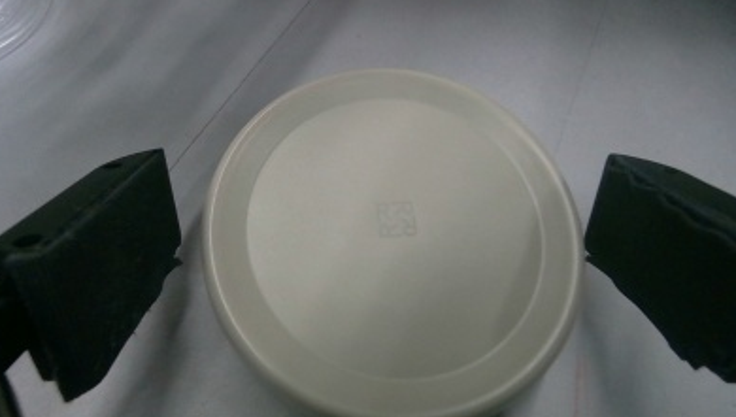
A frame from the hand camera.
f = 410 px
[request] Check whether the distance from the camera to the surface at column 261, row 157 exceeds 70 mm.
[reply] Yes
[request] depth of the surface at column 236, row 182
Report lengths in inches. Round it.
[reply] 4 in
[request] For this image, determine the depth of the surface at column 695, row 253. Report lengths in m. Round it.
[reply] 0.07 m
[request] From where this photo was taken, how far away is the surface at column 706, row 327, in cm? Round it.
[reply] 7 cm
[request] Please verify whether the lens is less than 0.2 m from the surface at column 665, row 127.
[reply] Yes
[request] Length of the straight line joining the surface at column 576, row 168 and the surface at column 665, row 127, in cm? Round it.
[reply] 4 cm
